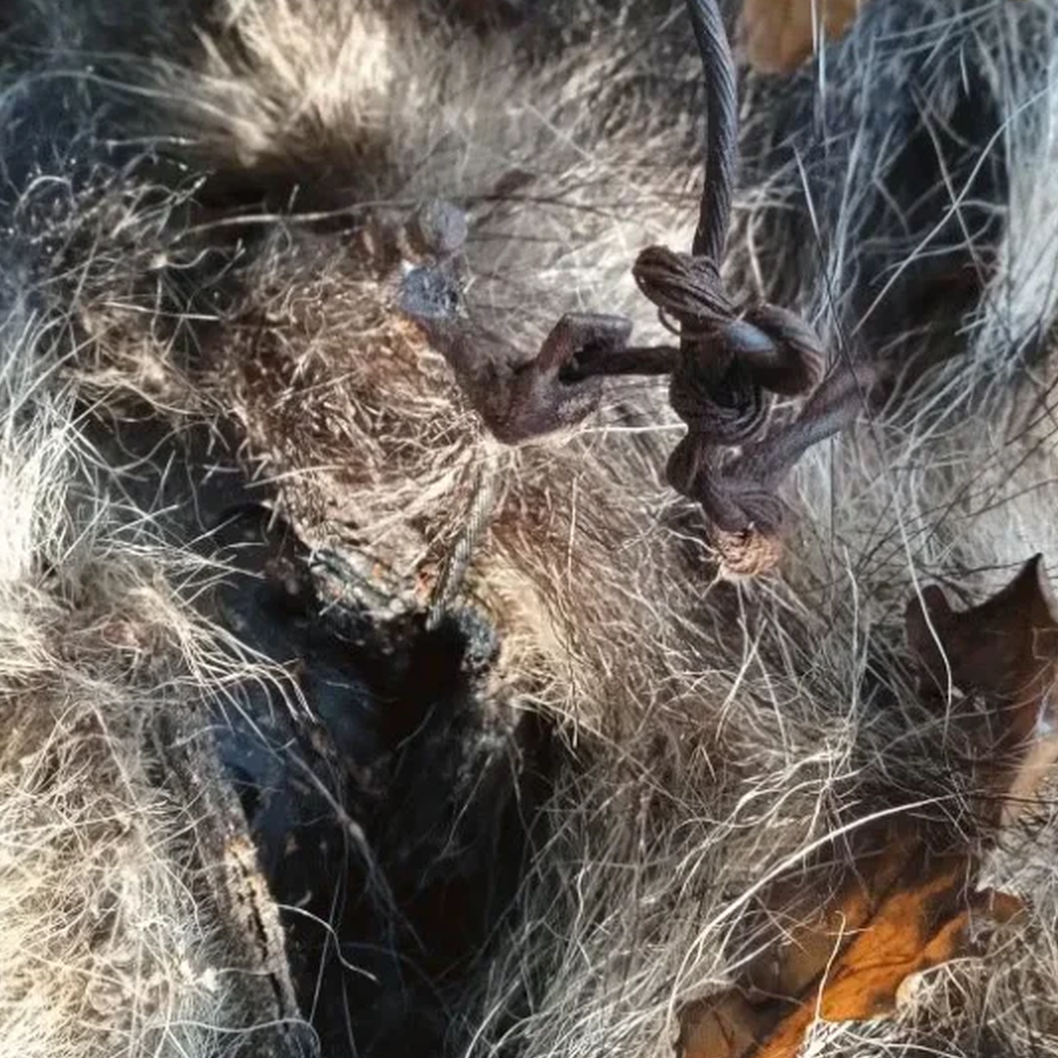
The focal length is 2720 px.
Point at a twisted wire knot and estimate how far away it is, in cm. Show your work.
Pixel: (730, 394)
Edges: (703, 255), (758, 565)
Apparent span = sqrt((758 - 703)^2 + (565 - 255)^2) = 315 px
Physical span: about 4.1 cm
Depth = focal length * physical span / apparent span = 2720 * 4.1 / 315 = 35.4 cm
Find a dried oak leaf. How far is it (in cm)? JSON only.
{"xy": [812, 991], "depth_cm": 37.2}
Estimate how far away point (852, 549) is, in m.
0.408
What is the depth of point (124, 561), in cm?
40.6
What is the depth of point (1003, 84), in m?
0.461
